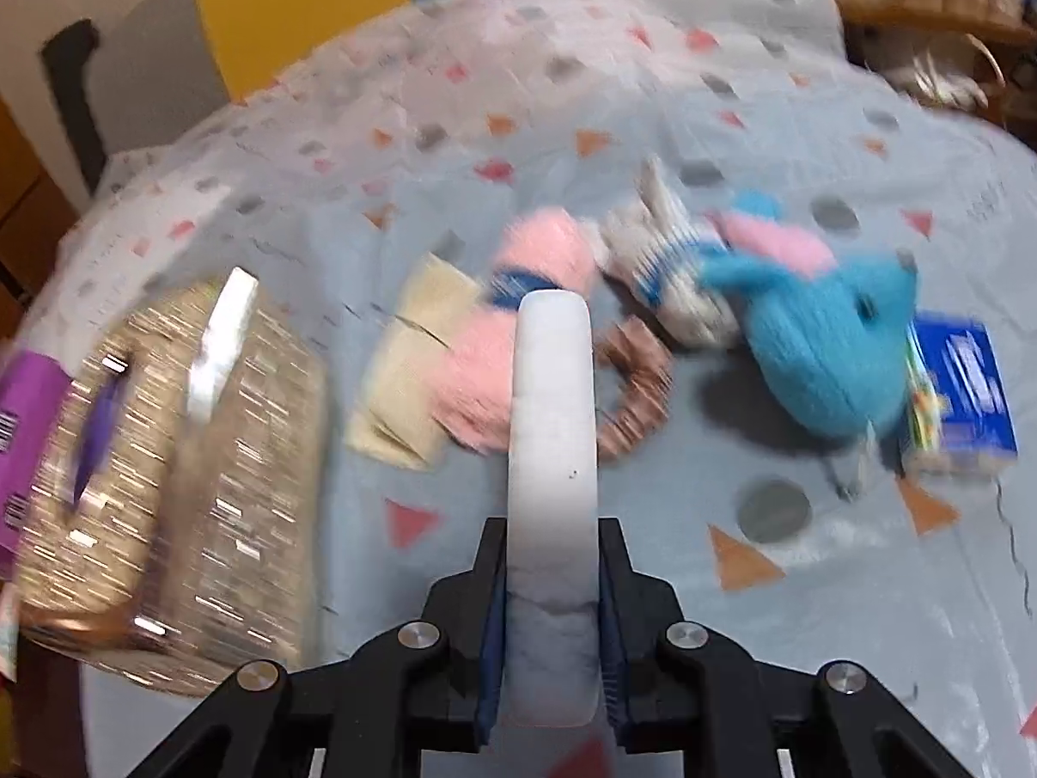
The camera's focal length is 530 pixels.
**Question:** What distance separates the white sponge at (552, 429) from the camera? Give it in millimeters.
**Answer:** 117 millimeters, roughly.

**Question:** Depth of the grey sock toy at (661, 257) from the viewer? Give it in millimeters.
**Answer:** Its depth is about 227 millimeters.

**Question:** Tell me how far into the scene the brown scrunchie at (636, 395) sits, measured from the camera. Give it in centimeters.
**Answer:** 22.0 centimeters.

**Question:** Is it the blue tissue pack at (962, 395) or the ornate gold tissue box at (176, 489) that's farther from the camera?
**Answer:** the blue tissue pack

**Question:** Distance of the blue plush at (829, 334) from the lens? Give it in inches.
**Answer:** It's about 6.2 inches away.

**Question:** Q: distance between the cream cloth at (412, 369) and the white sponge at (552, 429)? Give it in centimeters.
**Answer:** Approximately 13.5 centimeters.

